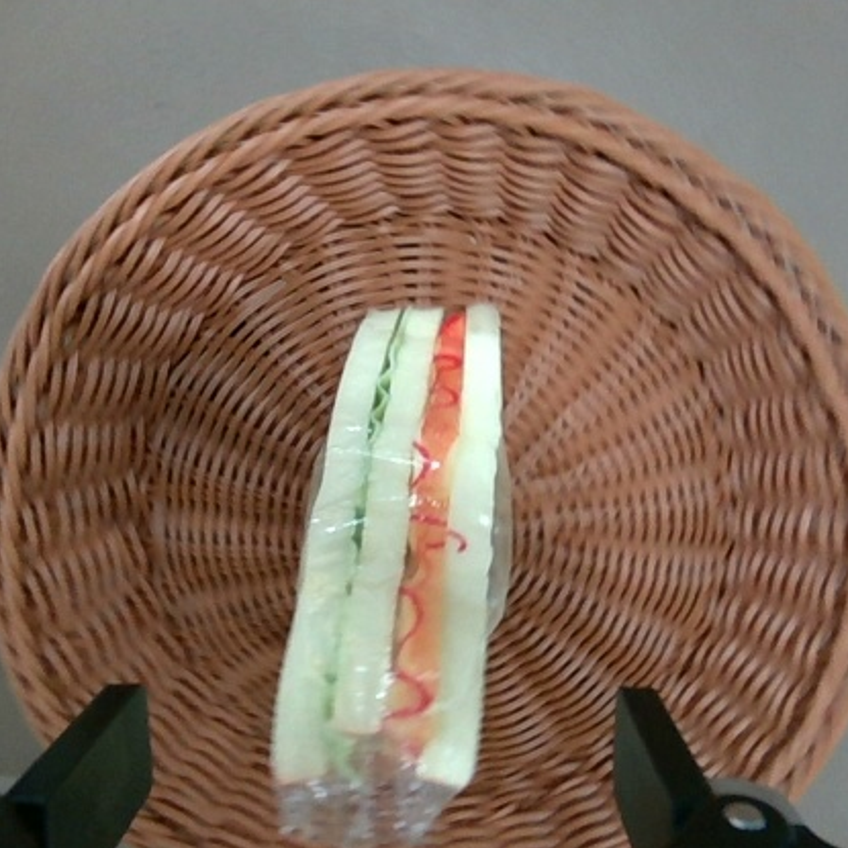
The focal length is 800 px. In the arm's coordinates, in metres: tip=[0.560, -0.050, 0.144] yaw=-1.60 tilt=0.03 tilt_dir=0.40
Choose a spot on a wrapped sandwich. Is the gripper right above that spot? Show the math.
Wrapped sandwich: pixel (395, 581)
Spot straight below the gripper: (398, 642)
Gap right in the image ≈ -0.001 m
Gap up in the image ≈ 0.012 m
Image right, in the arm's axes = (cos(yaw), sin(yaw)) = (cos(-1.60), sin(-1.60)) = (-0.029, -1.000)
Image up, in the arm's axes = (-sin(yaw), cos(yaw)) = (1.000, -0.029)
Move = gap right × image right + gap up × image up = -0.001 × (-0.029, -1.000) + 0.012 × (1.000, -0.029) = (0.012, 0.001) m
New position = tip + move = (0.560, -0.050) + (0.012, 0.001) = (0.572, -0.049) m
Distance to move = √(0.012² + 0.001²) = 0.012 m
Lined up (within 0.02 m)? 0.012 < 0.02, so yes
